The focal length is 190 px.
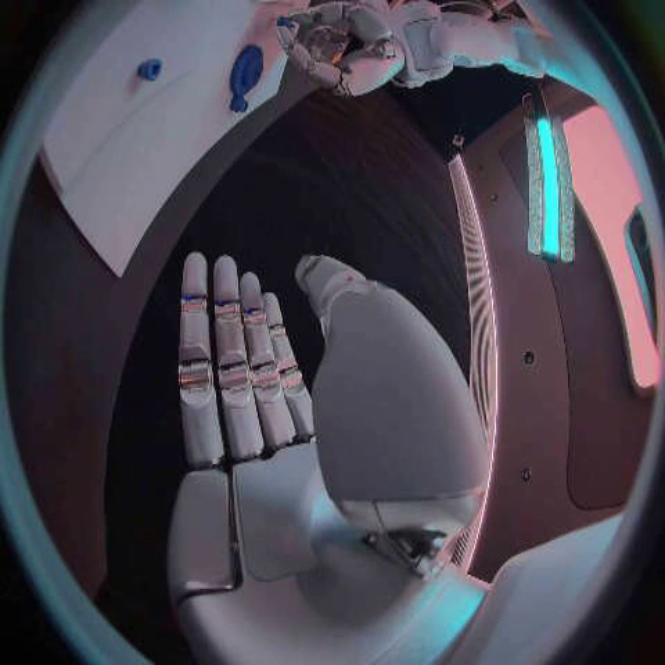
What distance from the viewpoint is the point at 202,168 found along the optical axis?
188 millimetres

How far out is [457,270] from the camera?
1.360m

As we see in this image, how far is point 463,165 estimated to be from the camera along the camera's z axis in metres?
1.701

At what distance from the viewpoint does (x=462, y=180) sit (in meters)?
1.691

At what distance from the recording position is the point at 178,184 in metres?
0.155
